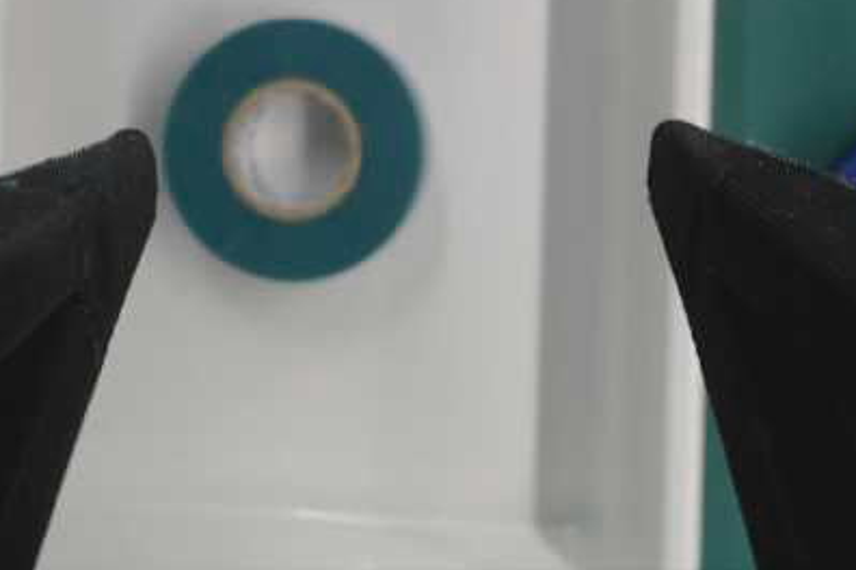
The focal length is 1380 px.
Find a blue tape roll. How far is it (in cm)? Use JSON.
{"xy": [316, 57], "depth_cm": 36.7}
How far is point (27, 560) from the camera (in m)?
0.129
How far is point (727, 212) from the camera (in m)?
0.135
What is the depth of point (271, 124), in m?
0.377
